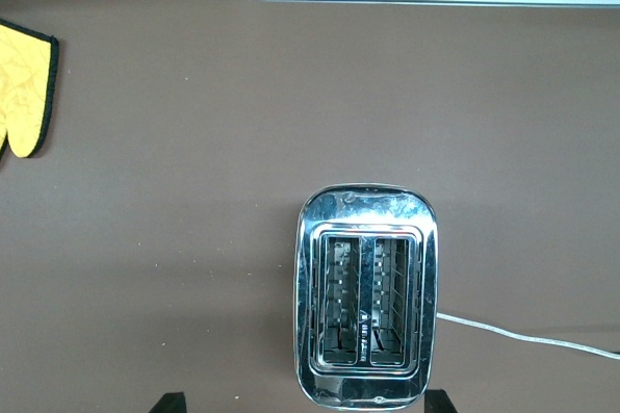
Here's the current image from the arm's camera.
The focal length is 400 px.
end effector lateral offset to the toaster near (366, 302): Right by 49 millimetres.
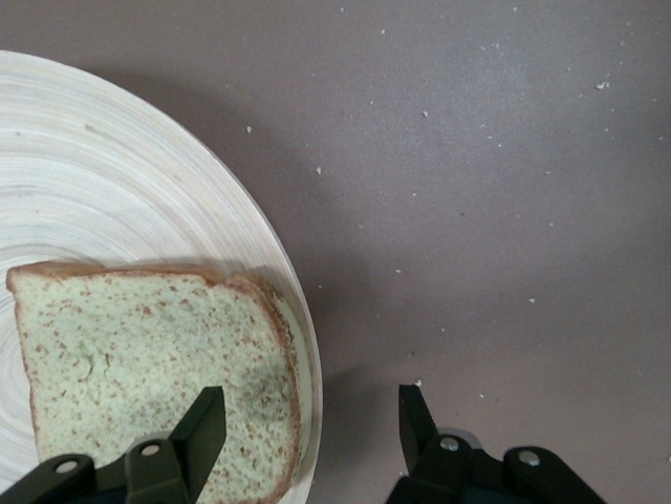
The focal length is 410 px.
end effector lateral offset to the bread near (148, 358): Left by 72 millimetres.
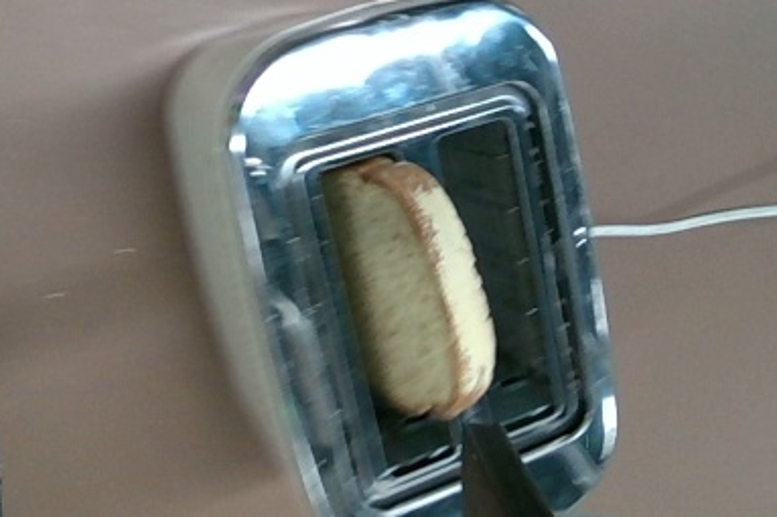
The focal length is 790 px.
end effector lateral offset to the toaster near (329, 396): Right by 31 millimetres.
